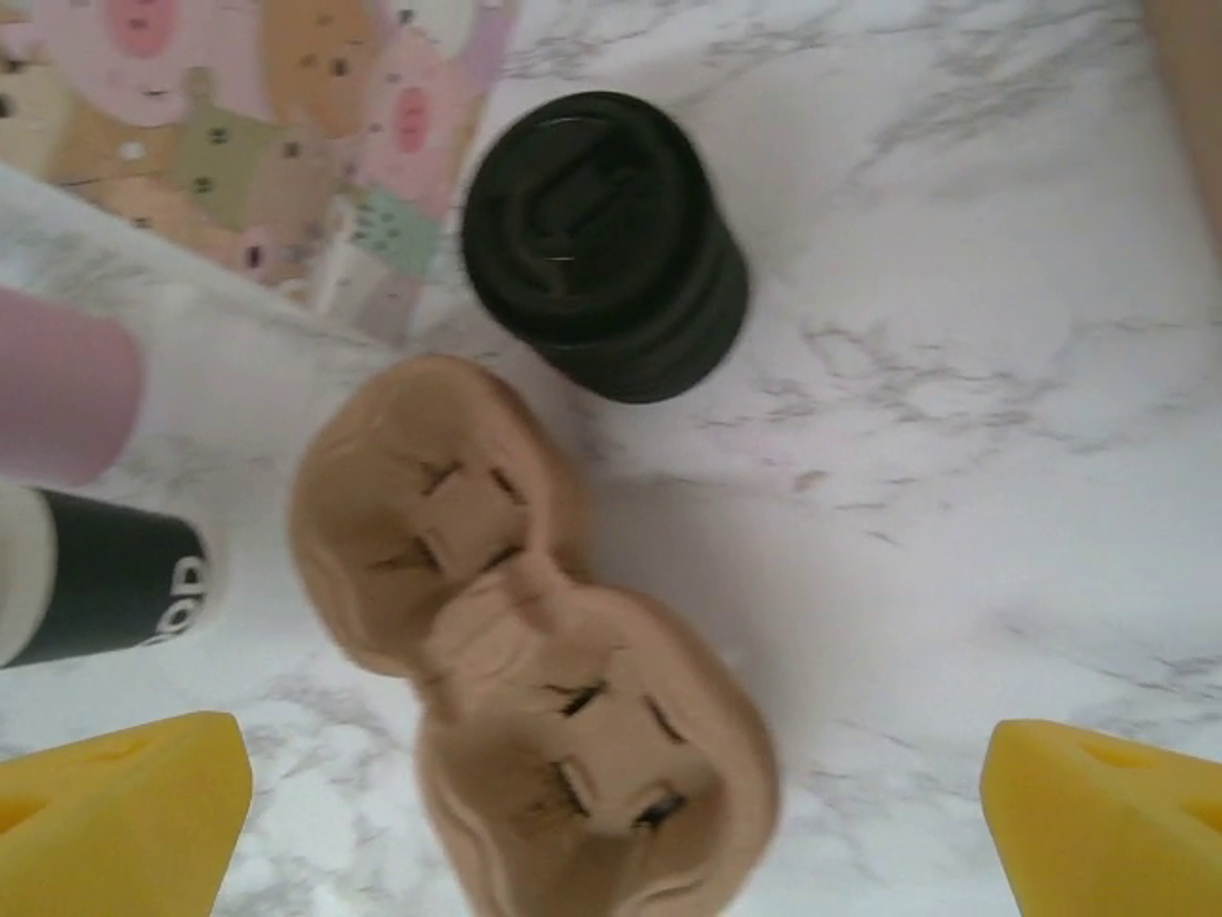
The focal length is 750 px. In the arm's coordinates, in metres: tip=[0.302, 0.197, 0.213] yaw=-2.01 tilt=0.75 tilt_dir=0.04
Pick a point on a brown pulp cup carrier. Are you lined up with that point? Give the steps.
Brown pulp cup carrier: at (516, 633)
Going straight down, the gripper lands at: (837, 673)
Gap right in the image ≈ -0.091 m
Gap up in the image ≈ 0.015 m
Image right, in the arm's axes = (cos(yaw), sin(yaw)) = (cos(-2.01), sin(-2.01)) = (-0.425, -0.905)
Image up, in the arm's axes = (-sin(yaw), cos(yaw)) = (0.905, -0.425)
Move = gap right * image right + gap up * image up = -0.091 * (-0.425, -0.905) + 0.015 * (0.905, -0.425) = (0.052, 0.076) m
Target = tip + move = (0.302, 0.197) + (0.052, 0.076) = (0.354, 0.273) m
Distance to move = sqrt(0.052^2 + 0.076^2) = 0.092 m
Lined up (within 0.02 m)? 0.092 >= 0.02, so no
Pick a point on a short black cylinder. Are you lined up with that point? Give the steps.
Short black cylinder: at (600, 239)
Going straight down, the gripper lands at: (837, 673)
Gap right in the image ≈ -0.052 m
Gap up in the image ≈ 0.136 m
Image right, in the arm's axes = (cos(yaw), sin(yaw)) = (cos(-2.01), sin(-2.01)) = (-0.425, -0.905)
Image up, in the arm's axes = (-sin(yaw), cos(yaw)) = (0.905, -0.425)
Move = gap right * image right + gap up * image up = -0.052 * (-0.425, -0.905) + 0.136 * (0.905, -0.425) = (0.145, -0.011) m
Target = tip + move = (0.302, 0.197) + (0.145, -0.011) = (0.447, 0.186) m
Distance to move = sqrt(0.145^2 + (-0.011)^2) = 0.145 m
Lined up (within 0.02 m)? 0.145 >= 0.02, so no
